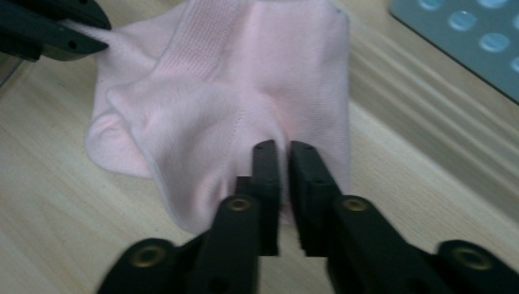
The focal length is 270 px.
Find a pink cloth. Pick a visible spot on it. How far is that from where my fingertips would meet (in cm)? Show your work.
Where the fingertips would meet: at (280, 162), depth ≈ 11.2 cm
Pink cloth: at (222, 79), depth ≈ 9.8 cm
Forward = object depth - fingertip depth = 9.8 - 11.2 = -1.4 cm
Right of the fingertips ≈ -2.2 cm
Down from the fingertips ≈ -3.1 cm
Distance = sqrt(forward^2 + right^2 + down^2) = sqrt((-1.4)^2 + (-2.2)^2 + (-3.1)^2) = 4.1 cm
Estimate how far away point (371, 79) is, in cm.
12.9
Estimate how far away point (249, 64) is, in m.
0.098
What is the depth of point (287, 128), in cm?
10.1
